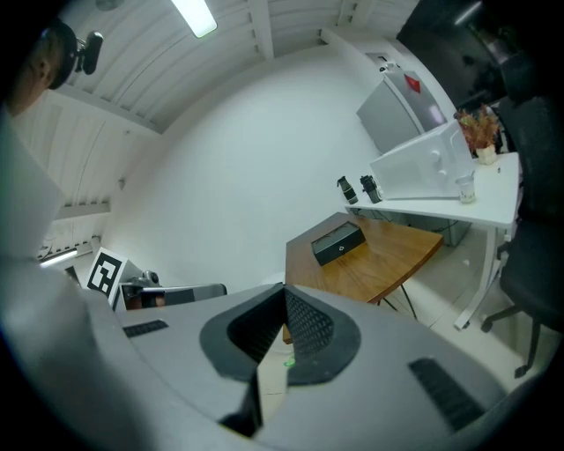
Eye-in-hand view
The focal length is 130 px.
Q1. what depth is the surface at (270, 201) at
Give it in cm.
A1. 124.0 cm from the camera.

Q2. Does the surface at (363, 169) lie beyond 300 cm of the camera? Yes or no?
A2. No

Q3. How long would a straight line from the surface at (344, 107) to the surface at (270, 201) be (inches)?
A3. roughly 50.1 in

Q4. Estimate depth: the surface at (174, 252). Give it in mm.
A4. Maybe 1363 mm.

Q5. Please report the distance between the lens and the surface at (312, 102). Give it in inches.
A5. It's about 42.3 in away.

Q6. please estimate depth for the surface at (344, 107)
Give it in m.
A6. That's 1.059 m.

